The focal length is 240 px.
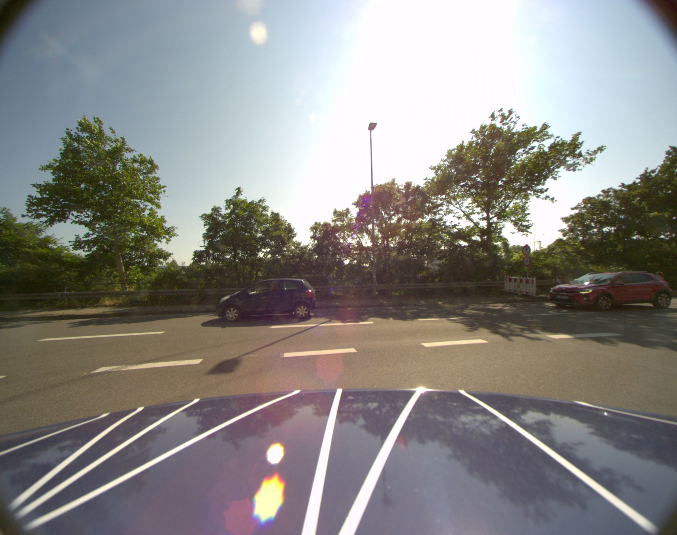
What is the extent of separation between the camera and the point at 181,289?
14110 millimetres

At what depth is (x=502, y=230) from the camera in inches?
728

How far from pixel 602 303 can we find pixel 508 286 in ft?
17.0

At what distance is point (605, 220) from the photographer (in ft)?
63.2

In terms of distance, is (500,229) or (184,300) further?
(500,229)

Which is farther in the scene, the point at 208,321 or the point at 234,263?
the point at 234,263

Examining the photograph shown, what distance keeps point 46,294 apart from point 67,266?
408 centimetres

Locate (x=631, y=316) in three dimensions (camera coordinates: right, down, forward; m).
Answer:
(10.71, 1.69, 8.71)

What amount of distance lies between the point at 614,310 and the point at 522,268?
612 cm

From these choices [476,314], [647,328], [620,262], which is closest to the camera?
[647,328]

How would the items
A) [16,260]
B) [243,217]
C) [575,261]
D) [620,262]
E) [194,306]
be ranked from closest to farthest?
[194,306]
[243,217]
[16,260]
[620,262]
[575,261]

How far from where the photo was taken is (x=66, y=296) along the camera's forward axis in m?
12.5

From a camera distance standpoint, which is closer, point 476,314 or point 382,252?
point 476,314

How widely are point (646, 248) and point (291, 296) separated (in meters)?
25.2

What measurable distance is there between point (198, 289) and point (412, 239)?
1378 centimetres

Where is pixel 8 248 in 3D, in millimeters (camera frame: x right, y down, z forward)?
(-18302, -1198, 13117)

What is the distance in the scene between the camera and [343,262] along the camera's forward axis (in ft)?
55.5

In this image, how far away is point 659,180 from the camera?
18.2 metres

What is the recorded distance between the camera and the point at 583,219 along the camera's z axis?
20008 mm

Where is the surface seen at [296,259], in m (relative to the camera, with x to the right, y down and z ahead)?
(-2.63, -0.65, 14.48)

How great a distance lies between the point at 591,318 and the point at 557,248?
510 inches

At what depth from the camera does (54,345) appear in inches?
253

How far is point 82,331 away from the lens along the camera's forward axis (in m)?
8.20
